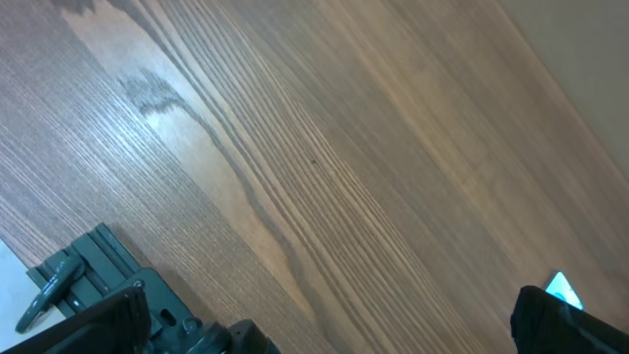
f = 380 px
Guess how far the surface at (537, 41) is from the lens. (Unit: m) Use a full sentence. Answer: Relative to the camera, the surface at (537, 41) sits at a depth of 0.68 metres.
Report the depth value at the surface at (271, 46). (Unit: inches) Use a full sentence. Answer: Seen from the camera, the surface at (271, 46) lies at a depth of 18 inches.
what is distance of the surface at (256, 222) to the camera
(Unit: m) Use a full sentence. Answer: The surface at (256, 222) is at a depth of 0.39 metres.
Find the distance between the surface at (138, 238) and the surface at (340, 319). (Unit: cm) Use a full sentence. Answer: The distance from the surface at (138, 238) to the surface at (340, 319) is 21 centimetres.
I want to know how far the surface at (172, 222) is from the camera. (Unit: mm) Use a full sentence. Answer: From the lens, the surface at (172, 222) is about 356 millimetres away.
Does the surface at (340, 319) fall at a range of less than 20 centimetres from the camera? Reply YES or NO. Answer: NO
